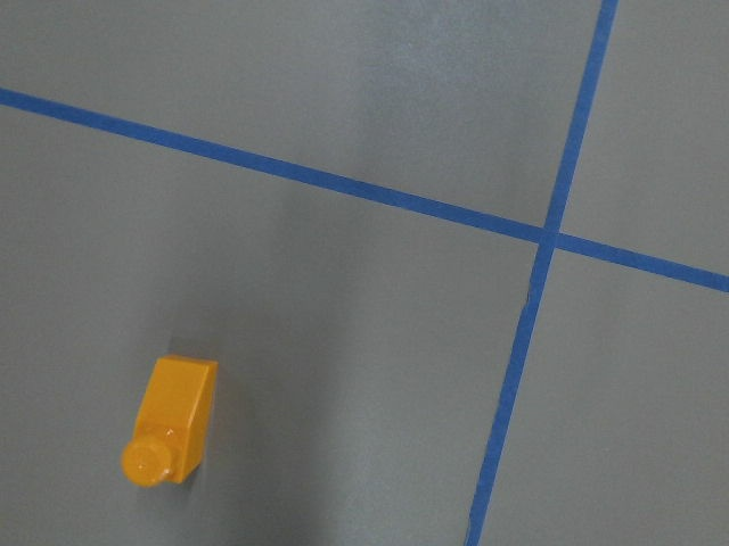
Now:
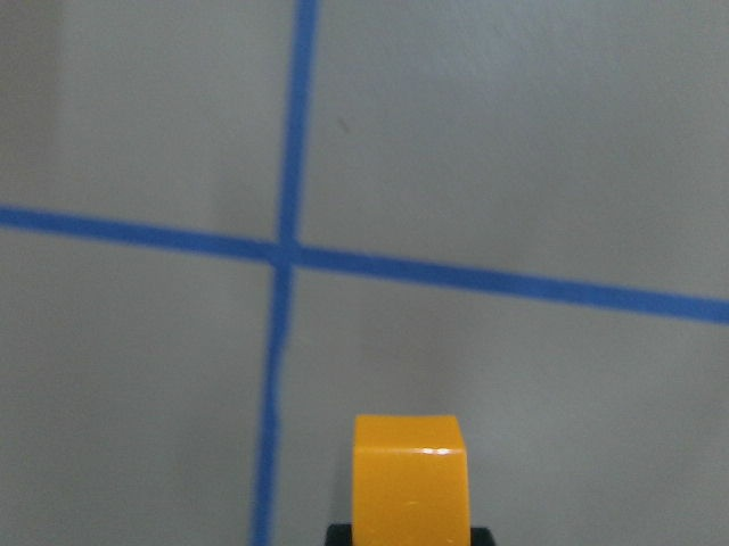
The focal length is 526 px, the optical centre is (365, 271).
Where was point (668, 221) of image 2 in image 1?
[188, 89]
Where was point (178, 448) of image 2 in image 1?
out of view
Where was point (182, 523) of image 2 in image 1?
out of view
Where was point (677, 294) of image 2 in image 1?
[190, 138]
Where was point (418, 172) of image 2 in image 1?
[31, 37]
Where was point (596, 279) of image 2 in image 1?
[139, 122]
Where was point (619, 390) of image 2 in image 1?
[147, 200]
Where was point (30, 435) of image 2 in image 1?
out of view
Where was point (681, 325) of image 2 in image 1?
[192, 160]
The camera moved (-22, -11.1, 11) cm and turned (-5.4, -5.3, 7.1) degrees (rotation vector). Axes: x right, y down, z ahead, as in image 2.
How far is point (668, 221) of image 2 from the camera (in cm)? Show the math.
Match in image 1: (188, 89)
Lens distortion: small
With the camera's turn undone = (188, 89) rotated by (5.4, 5.3, -7.1) degrees = (211, 59)
Disparity in x = 211 - 668 = -457 px
Pixels from centre = 211 - 365 = -154 px
Depth = (focal length × move right - pixels from centre × move ahead) / disparity = (526 × (-22) - (-154) × 11) / (-457) = (-11572 - (-1694)) / (-457) = -9878 / (-457) = 21.6 cm
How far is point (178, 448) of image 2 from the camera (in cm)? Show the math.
Match in image 1: out of view, so can't triangulate
Estimated depth ≈ 24.4 cm
